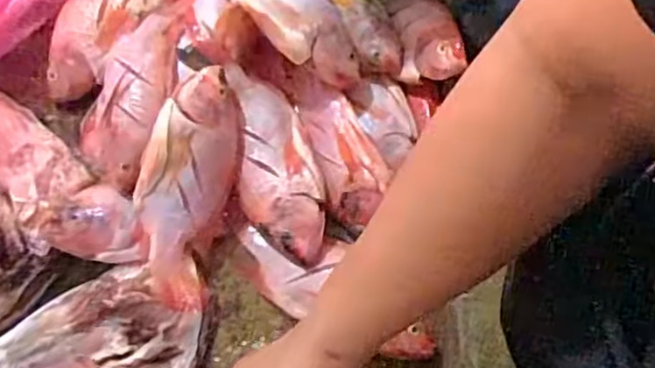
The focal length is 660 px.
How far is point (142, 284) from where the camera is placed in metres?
0.557

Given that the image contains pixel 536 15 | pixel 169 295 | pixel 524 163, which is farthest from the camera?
pixel 169 295

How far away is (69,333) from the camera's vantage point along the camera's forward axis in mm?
549

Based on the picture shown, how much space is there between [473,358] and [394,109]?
9.12 inches

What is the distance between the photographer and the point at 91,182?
57.1cm

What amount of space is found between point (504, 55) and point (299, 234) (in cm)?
31.8

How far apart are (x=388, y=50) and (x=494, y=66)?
0.332 meters

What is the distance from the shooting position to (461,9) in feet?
2.119

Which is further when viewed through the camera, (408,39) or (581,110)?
(408,39)

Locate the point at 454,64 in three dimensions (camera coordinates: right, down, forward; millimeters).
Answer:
(111, -104, 575)

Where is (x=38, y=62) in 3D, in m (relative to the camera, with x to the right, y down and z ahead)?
(-0.286, -0.120, 0.652)

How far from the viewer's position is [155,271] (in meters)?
0.562

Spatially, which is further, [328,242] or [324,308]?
[328,242]

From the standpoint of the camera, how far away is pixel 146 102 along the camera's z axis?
1.883ft

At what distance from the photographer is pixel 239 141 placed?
1.920 feet

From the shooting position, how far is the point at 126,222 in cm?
57.2

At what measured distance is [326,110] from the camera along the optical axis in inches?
23.64

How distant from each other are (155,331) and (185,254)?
0.069 m

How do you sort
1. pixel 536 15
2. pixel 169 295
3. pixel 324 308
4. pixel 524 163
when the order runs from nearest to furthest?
pixel 536 15, pixel 524 163, pixel 324 308, pixel 169 295

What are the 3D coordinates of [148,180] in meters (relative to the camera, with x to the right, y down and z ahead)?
(-0.151, -0.003, 0.556)

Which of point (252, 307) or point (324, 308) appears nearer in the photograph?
point (324, 308)

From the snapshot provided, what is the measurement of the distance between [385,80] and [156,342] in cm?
31.4

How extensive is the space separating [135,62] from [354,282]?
33.1 centimetres
